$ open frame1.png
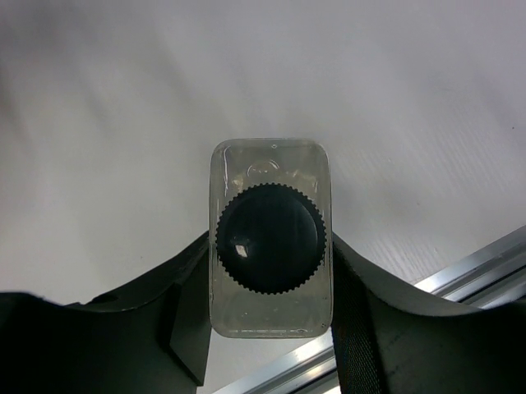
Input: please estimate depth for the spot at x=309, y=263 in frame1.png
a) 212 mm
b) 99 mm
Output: b
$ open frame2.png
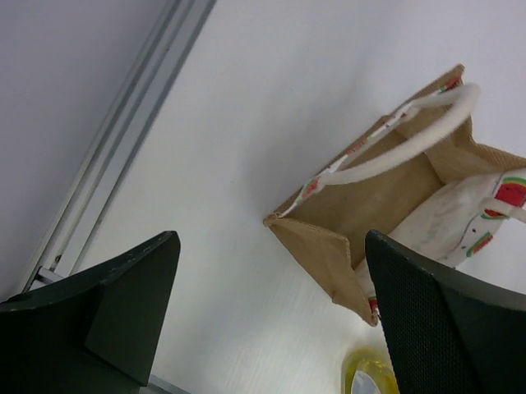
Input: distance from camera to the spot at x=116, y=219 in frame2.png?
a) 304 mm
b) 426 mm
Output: b
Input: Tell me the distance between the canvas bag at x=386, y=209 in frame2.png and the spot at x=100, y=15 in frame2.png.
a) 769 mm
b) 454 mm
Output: b
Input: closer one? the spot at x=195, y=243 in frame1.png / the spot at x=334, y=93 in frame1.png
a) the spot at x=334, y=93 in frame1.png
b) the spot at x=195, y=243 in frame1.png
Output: b
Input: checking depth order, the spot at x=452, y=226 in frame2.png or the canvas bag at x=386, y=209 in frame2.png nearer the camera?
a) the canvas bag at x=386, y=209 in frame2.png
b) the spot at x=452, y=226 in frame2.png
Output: b
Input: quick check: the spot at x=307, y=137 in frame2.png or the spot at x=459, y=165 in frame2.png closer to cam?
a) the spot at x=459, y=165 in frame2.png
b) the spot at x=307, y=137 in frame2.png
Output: a
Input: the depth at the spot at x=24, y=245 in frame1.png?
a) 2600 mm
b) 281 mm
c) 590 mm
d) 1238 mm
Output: b
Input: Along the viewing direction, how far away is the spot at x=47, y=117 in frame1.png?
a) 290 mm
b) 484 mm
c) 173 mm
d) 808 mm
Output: a
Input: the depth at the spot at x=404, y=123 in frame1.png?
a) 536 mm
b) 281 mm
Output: b
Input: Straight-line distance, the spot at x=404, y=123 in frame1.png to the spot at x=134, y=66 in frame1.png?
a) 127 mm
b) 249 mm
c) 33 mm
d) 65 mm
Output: b
